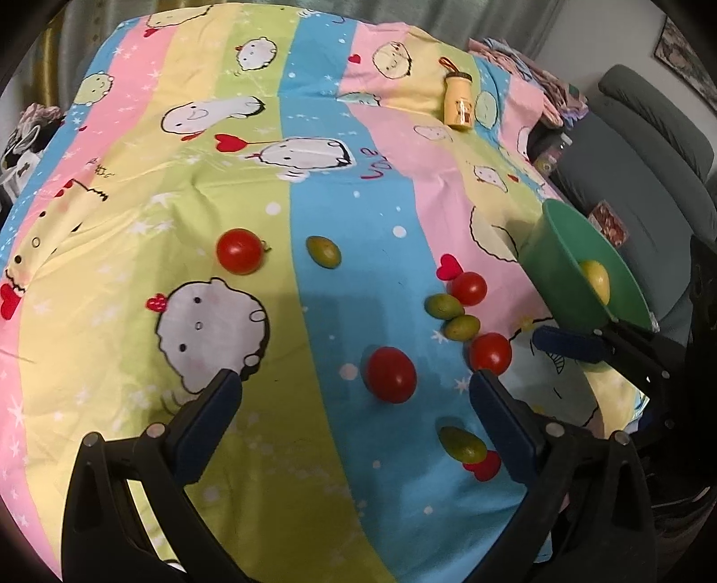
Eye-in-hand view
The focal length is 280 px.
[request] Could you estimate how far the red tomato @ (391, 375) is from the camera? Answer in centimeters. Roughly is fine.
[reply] around 14 cm
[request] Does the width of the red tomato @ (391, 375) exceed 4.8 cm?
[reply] no
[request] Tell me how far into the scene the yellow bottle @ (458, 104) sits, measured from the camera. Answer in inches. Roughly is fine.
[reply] around 18 in
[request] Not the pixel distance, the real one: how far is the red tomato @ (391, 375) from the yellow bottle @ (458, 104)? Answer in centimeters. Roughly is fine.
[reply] around 58 cm
